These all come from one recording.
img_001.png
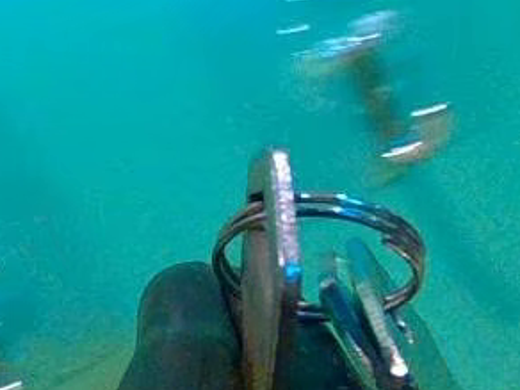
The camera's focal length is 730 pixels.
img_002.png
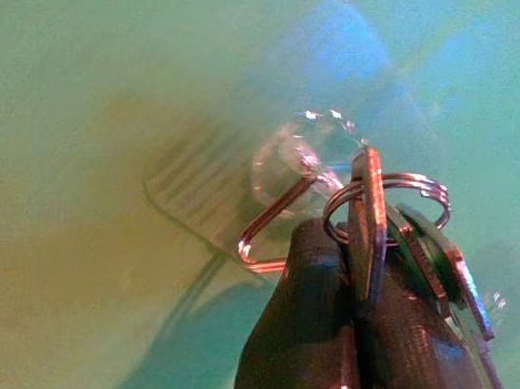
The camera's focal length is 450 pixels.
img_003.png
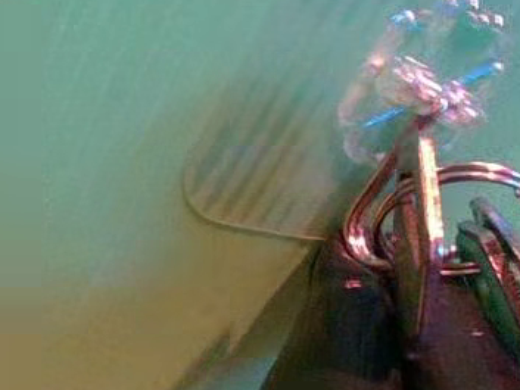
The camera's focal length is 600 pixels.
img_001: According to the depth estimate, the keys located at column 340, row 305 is 7.8 cm from the camera.
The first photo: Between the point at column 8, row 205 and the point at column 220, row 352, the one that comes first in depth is the point at column 220, row 352.
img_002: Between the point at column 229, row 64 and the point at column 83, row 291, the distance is 5.9 cm.
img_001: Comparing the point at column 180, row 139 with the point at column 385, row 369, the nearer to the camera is the point at column 385, row 369.
